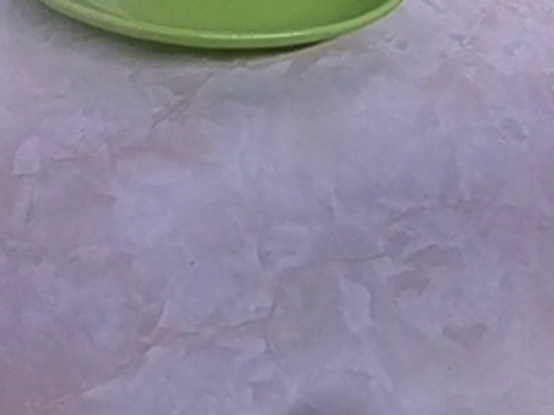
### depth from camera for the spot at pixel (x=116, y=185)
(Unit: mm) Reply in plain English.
The spot at pixel (x=116, y=185) sits 158mm from the camera.

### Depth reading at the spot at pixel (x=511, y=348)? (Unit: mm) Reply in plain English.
The distance between the camera and the spot at pixel (x=511, y=348) comes out to 144mm.

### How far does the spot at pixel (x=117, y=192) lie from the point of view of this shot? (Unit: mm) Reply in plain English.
The camera sees the spot at pixel (x=117, y=192) at a depth of 157mm.

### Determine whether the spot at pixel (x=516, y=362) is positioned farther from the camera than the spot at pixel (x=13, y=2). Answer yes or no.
No.

